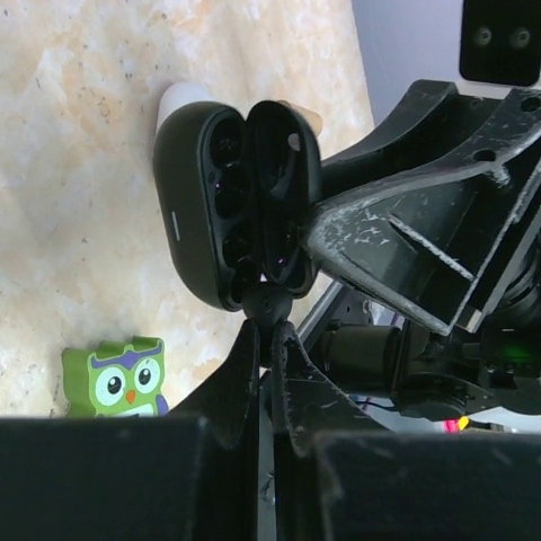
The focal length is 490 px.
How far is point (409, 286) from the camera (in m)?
0.181
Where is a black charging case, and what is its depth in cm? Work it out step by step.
Pixel: (236, 166)
Endpoints: (237, 111), (237, 310)
Span in pixels = 310 - 111 = 199 px
Physical span ≈ 6.1 cm
Distance from the camera = focal length × physical span / span in pixels = 490 × 6.1 / 199 = 15.0 cm
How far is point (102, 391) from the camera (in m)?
0.221
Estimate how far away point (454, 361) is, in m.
0.346
